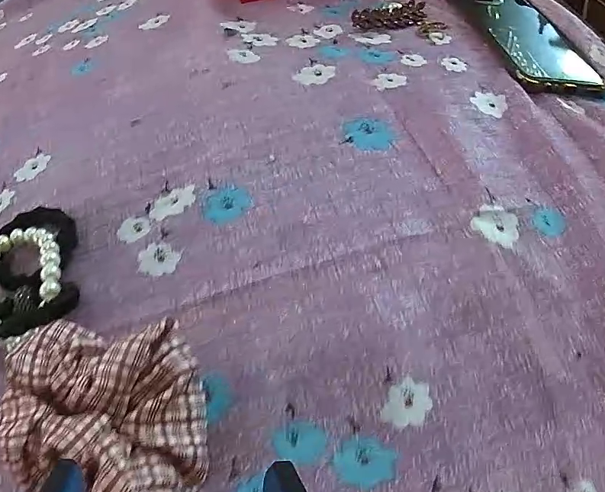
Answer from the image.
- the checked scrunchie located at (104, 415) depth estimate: 14 centimeters
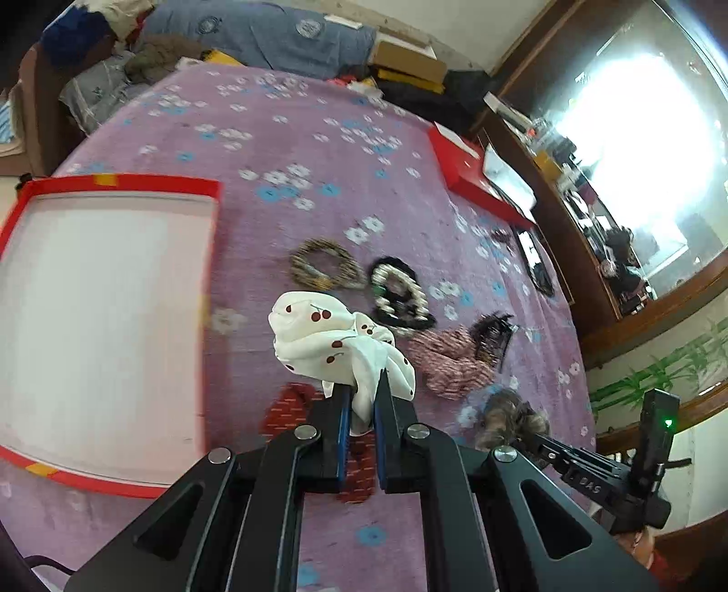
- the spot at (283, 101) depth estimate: 40 centimeters
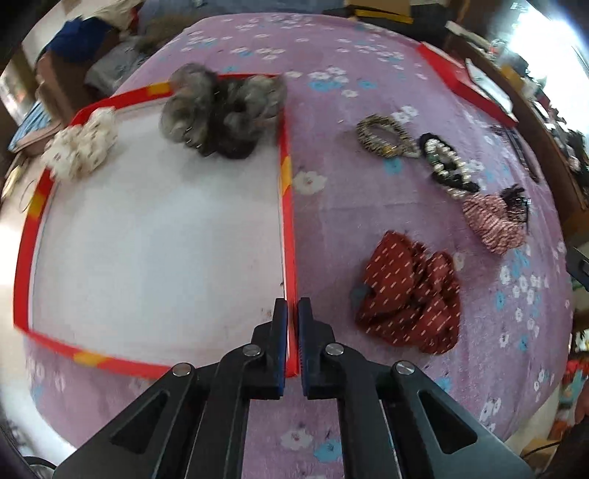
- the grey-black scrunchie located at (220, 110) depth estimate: 14 centimeters
